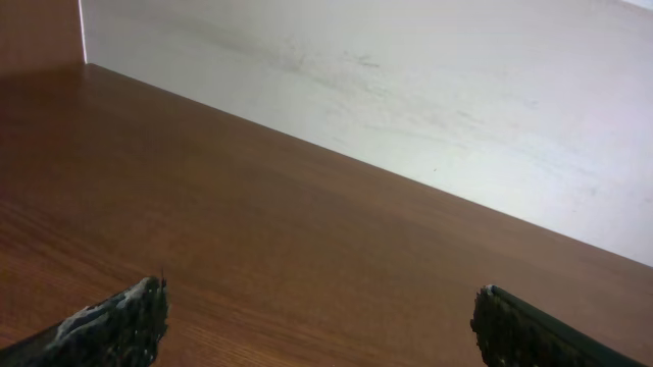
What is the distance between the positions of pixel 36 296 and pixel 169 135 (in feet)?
0.99

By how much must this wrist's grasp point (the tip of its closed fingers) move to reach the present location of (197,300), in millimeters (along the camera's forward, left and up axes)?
(185, 110, -65)

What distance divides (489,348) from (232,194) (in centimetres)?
37.1

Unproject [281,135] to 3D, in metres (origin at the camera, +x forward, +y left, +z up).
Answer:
(0.624, 0.087, 0.092)

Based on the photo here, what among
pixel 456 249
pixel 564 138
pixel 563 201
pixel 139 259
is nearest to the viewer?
pixel 139 259

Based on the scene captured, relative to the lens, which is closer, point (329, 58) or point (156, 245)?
point (156, 245)

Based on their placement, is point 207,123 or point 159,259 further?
point 207,123

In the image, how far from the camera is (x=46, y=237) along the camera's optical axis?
28.7 centimetres

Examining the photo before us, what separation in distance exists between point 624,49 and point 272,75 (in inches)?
21.42

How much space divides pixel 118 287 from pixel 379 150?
464mm

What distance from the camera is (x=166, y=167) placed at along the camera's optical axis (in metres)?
0.43

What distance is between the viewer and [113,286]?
267 millimetres

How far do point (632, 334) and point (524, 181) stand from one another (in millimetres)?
266

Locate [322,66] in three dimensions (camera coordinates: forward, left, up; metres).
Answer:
(0.567, 0.008, 0.201)

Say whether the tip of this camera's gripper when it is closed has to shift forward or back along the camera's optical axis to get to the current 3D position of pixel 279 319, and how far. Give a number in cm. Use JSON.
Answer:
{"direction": "forward", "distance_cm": 19.4}

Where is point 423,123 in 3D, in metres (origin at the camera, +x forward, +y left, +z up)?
(0.581, -0.170, 0.106)

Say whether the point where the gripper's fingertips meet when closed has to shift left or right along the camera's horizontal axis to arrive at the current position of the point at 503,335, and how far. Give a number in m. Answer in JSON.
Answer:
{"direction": "right", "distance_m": 0.047}

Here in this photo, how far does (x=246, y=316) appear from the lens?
0.28 meters

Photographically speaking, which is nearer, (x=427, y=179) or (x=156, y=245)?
(x=156, y=245)

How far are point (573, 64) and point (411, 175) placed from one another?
0.991 feet

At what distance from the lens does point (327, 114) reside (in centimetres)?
60.5

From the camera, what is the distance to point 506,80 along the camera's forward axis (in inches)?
20.74

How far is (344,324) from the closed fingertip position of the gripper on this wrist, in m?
0.23

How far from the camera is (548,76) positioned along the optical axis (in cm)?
51.4

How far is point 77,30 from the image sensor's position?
0.61 m

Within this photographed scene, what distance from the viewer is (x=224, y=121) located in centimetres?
59.9

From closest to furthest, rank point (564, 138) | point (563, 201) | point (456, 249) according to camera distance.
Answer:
point (456, 249) → point (564, 138) → point (563, 201)
